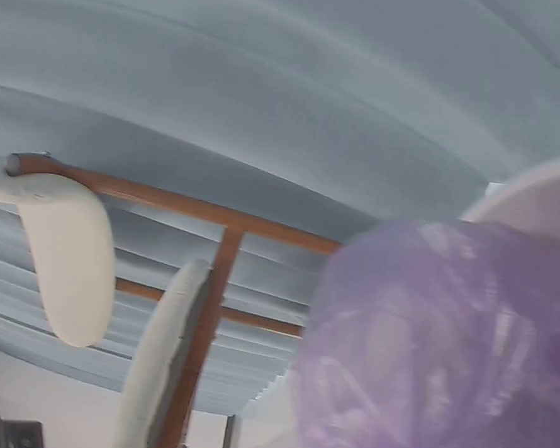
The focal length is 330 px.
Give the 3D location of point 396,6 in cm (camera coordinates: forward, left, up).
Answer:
(29.4, -9.5, 22.2)

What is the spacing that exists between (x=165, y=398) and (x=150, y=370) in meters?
0.04

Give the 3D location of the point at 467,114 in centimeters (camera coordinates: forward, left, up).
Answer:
(34.6, -21.0, 14.3)

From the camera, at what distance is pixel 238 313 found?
77.3 cm

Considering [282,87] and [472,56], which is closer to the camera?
[472,56]

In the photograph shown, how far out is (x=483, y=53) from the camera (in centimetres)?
29.7

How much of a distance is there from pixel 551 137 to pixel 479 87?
11.9 centimetres

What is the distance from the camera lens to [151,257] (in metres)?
0.74

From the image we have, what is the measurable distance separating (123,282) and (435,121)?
0.69 m

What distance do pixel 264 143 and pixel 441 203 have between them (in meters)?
0.28

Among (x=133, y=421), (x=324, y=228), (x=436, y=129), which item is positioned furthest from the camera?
(x=324, y=228)

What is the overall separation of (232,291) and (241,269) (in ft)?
0.24

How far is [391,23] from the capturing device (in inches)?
12.05

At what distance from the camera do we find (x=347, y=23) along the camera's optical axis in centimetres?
33.1

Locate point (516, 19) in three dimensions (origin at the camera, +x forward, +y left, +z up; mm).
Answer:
(290, -238, 256)

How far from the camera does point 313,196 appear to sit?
20.69 inches

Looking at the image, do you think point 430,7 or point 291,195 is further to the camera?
point 291,195

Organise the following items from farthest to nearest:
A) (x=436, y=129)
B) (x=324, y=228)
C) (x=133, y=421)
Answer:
(x=324, y=228), (x=436, y=129), (x=133, y=421)

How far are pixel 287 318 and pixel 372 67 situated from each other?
0.62m

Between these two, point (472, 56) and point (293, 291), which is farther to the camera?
point (293, 291)

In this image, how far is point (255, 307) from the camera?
82.0cm

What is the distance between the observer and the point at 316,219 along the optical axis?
1.824 ft

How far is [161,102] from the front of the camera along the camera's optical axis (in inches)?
17.65
